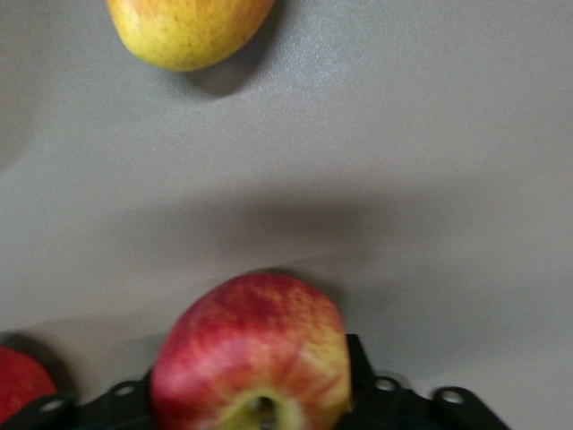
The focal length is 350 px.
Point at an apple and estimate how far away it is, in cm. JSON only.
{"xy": [253, 358], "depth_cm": 10.2}
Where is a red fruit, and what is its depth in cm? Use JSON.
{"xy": [24, 380], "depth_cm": 14.5}
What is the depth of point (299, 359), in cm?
10.3
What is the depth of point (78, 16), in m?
0.131
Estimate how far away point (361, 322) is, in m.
0.158
